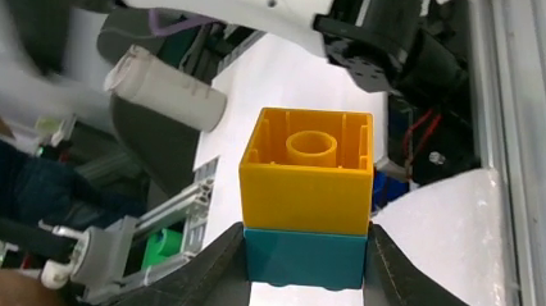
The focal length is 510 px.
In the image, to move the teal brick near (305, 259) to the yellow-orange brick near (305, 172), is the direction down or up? Up.
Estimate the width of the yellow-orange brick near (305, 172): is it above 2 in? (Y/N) N.
